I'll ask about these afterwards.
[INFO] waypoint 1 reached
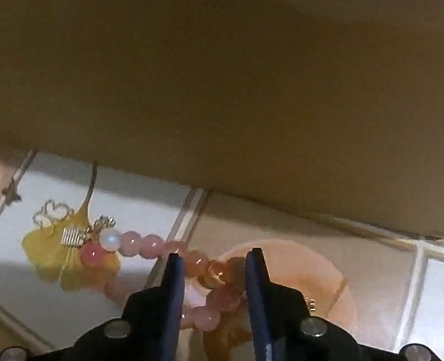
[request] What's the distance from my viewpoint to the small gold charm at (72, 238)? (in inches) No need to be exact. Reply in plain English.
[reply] It's roughly 6 in from the lens.
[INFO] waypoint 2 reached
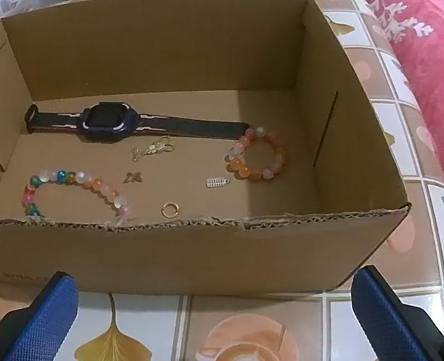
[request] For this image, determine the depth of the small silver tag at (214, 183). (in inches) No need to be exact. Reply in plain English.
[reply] Maybe 11 in.
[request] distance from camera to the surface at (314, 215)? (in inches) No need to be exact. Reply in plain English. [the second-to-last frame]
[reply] Approximately 5 in.
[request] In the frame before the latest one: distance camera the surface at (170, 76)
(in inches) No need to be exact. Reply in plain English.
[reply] Roughly 3 in.
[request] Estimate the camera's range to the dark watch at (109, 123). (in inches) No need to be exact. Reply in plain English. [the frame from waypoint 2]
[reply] The depth is 12 in.
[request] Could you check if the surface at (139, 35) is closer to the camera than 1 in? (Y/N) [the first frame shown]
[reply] N.
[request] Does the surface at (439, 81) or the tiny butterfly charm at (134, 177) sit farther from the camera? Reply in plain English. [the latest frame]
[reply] The surface at (439, 81) is more distant.
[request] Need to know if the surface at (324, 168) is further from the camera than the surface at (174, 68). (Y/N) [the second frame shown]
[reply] N.
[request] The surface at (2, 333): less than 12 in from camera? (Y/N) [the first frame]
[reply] Y.
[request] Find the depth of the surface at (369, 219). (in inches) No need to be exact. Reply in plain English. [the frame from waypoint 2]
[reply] About 6 in from the camera.
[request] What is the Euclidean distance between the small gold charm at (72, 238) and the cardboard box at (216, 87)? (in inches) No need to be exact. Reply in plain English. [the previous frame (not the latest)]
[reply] 4 in
